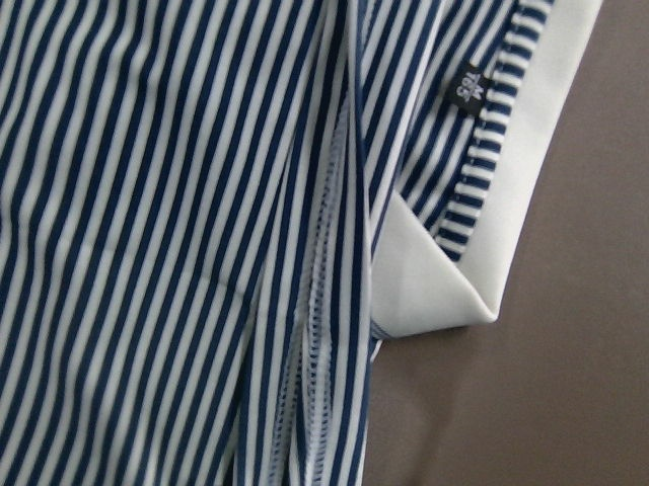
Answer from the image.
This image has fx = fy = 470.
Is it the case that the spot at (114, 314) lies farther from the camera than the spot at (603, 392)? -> no
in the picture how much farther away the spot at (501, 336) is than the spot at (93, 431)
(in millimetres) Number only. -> 30
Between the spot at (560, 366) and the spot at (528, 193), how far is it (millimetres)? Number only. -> 70
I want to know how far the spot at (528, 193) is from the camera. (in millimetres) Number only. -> 167
